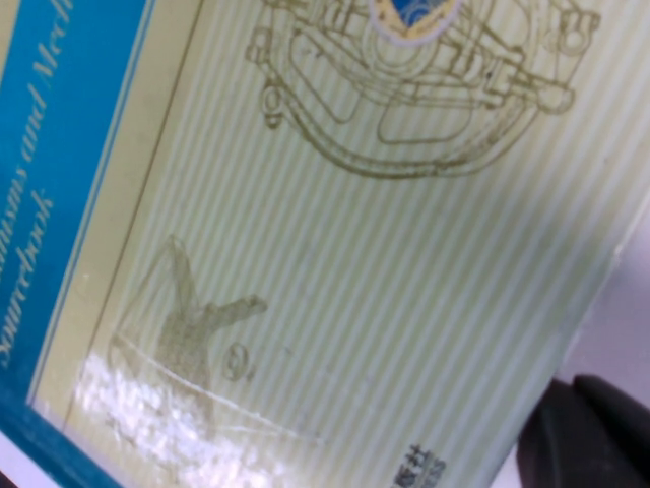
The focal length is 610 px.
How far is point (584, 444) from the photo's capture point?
0.090 metres

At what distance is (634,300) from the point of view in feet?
0.427

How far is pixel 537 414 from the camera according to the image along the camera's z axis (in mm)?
105

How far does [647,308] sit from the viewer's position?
0.423 ft

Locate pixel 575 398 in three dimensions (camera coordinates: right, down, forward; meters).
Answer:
(0.042, 0.024, 0.104)

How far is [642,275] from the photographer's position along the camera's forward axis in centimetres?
12.9

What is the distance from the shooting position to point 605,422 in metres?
0.097

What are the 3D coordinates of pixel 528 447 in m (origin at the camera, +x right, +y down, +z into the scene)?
(0.037, 0.034, 0.112)

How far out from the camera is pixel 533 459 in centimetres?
10.9

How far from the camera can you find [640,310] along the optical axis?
5.10 inches

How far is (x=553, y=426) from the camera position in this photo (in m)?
0.098
